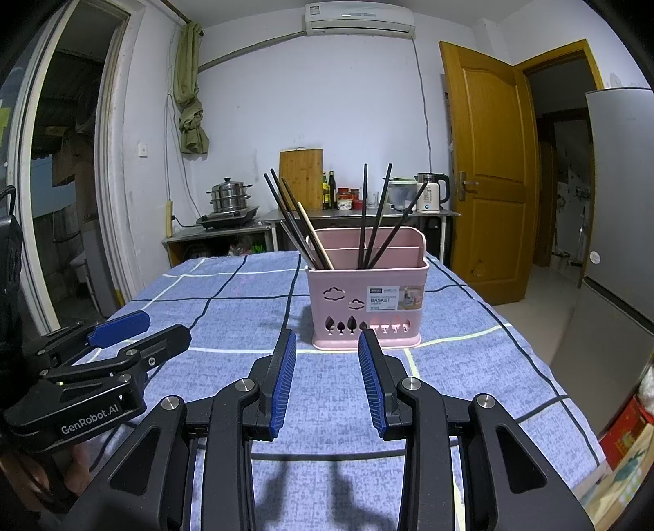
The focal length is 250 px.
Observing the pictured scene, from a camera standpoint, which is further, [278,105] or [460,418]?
[278,105]

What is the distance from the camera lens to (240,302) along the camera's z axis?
457 mm

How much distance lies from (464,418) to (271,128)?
6.298 feet

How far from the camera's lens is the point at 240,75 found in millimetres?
1395

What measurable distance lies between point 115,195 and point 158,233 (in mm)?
394

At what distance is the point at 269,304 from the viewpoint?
1.459ft

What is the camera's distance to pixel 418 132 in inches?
61.10

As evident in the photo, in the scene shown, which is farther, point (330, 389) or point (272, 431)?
point (330, 389)

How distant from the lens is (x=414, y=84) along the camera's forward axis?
1.406 metres

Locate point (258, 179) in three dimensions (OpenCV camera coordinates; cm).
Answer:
(-47.8, -69.8, 170.3)

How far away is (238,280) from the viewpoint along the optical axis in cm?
57.0

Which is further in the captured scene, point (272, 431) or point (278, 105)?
point (278, 105)

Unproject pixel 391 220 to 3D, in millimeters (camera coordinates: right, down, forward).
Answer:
(450, -365, 1632)

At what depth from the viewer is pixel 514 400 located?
0.612 feet

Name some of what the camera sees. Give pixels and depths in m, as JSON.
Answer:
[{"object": "steel counter", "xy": [347, 214], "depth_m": 1.404}, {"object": "kettle", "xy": [431, 196], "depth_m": 1.288}, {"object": "steamer pot", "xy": [228, 196], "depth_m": 1.435}, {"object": "wooden door", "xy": [486, 180], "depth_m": 1.318}]

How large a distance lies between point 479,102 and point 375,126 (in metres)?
0.783

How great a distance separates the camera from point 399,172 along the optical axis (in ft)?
5.463

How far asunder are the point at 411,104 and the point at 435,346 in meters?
1.866
